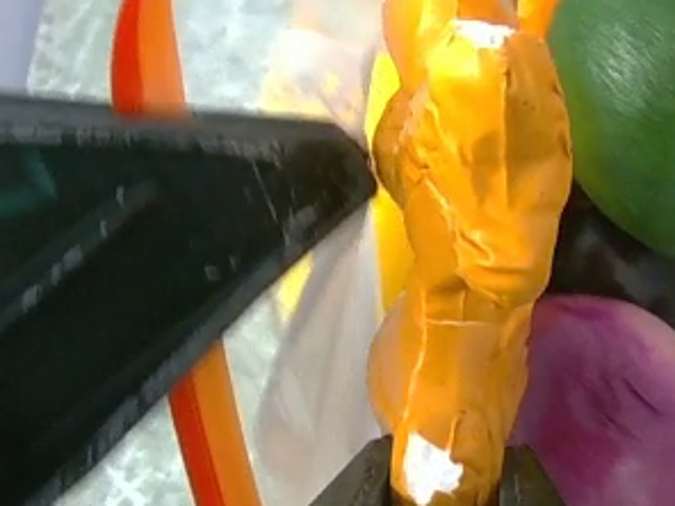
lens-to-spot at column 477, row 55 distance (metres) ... 0.11
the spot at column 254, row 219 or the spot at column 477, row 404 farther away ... spot at column 254, row 219
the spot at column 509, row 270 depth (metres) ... 0.11
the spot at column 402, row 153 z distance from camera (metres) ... 0.12
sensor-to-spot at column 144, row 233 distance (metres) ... 0.14
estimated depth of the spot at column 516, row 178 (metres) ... 0.11
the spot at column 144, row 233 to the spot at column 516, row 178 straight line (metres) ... 0.06
